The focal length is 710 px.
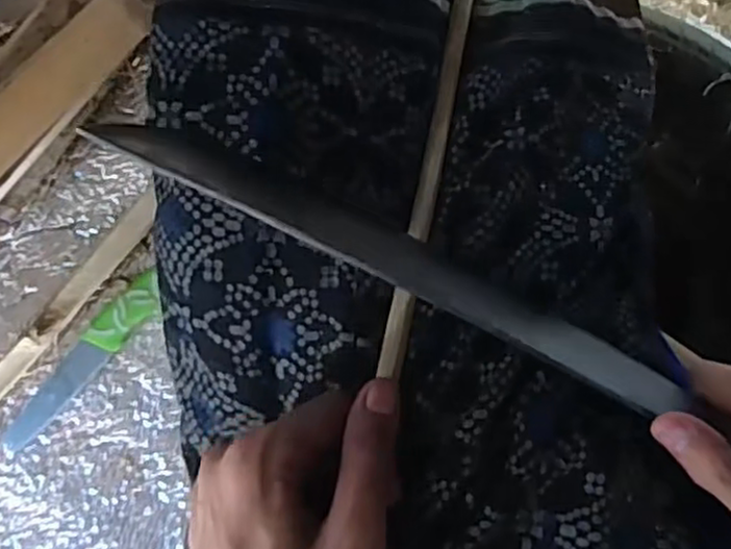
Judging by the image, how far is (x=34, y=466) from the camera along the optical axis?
47.7 centimetres

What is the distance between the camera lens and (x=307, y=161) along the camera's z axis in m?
0.291

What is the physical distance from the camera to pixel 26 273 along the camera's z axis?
1.487 ft

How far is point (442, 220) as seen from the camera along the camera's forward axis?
0.304 meters

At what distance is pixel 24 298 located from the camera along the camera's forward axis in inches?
18.01

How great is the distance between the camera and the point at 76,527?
1.569 ft

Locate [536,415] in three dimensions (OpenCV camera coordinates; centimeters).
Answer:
(6.8, 5.2, 27.7)

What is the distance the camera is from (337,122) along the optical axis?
29.3 cm

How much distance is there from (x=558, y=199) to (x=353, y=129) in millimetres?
98

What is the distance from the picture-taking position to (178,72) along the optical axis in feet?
0.956

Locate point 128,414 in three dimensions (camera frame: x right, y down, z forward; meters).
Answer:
(-0.138, 0.079, 0.467)

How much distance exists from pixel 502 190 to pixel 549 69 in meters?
0.069

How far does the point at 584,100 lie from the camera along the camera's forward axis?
32.2 centimetres

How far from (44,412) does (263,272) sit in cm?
24.1

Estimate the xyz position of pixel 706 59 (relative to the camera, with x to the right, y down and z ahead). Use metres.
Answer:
(0.287, -0.180, 0.542)
